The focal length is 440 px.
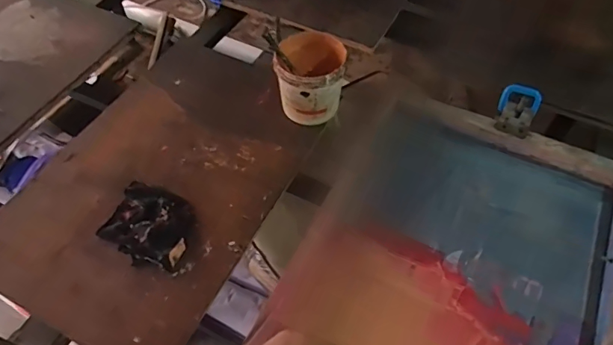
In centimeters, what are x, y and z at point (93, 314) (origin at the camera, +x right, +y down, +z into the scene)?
(-29.9, 20.0, 62.2)

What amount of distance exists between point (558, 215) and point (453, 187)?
16.7 cm

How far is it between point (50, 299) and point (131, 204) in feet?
0.572

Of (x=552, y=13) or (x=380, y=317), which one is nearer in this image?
(x=380, y=317)

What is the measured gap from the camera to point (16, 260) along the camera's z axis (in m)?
0.686

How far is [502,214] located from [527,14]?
58.5cm

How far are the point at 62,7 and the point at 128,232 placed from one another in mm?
756

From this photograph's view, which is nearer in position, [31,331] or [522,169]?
[31,331]

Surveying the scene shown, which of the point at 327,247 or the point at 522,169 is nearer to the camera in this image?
the point at 327,247

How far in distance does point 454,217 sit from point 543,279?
154 mm

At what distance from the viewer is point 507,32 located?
3.543 feet

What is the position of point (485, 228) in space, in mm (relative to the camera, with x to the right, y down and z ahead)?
(286, 90, 708)

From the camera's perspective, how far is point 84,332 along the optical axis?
607 millimetres

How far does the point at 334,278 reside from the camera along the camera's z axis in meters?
0.654

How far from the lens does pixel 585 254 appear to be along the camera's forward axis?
685mm

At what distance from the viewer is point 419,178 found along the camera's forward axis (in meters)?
0.763

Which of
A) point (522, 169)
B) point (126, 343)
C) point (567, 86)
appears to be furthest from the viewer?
point (567, 86)

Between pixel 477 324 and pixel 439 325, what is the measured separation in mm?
54

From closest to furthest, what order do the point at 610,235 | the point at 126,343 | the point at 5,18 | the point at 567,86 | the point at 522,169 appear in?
the point at 126,343, the point at 610,235, the point at 522,169, the point at 567,86, the point at 5,18

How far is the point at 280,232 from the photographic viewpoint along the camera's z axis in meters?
1.293

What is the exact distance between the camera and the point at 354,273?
26.04 inches

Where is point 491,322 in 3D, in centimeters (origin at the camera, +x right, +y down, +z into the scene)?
(26.3, 21.4, 63.0)

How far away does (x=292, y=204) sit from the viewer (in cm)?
129.8
